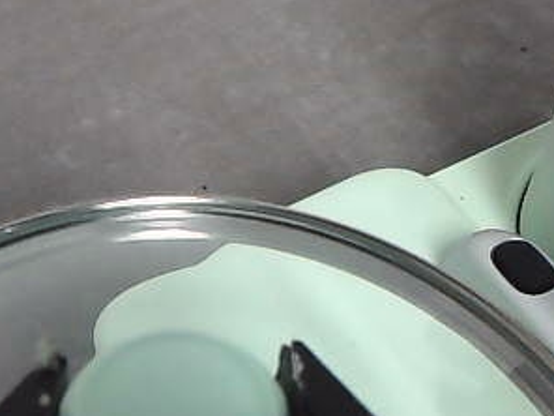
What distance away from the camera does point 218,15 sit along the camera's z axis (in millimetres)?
569

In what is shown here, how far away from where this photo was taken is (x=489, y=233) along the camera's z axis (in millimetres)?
319

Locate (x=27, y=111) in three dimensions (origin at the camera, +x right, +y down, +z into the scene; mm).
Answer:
(-156, -60, 516)

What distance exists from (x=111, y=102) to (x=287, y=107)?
110 mm

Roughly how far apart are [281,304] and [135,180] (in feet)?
1.04

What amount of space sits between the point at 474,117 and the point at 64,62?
258 mm

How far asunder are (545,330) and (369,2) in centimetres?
33.5

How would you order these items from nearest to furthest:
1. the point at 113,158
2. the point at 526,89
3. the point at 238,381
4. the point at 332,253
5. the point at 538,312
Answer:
the point at 238,381 → the point at 332,253 → the point at 538,312 → the point at 113,158 → the point at 526,89

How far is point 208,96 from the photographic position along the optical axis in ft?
1.73

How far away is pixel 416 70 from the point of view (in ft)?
1.77

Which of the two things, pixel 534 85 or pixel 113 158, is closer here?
pixel 113 158

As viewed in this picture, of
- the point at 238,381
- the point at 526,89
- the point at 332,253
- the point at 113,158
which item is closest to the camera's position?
the point at 238,381

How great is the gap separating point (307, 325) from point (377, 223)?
18.4cm

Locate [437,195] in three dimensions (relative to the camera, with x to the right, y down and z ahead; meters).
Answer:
(0.067, -0.005, 0.372)

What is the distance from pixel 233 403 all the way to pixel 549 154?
0.969 ft

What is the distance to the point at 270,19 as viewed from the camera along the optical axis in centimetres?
56.7

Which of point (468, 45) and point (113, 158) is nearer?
point (113, 158)

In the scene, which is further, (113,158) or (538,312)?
(113,158)

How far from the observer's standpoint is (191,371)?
9.2 cm

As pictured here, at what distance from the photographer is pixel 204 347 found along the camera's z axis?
0.09 metres

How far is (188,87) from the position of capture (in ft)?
1.74

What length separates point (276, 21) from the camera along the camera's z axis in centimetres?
56.6

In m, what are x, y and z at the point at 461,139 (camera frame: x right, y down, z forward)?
(0.106, -0.040, 0.508)
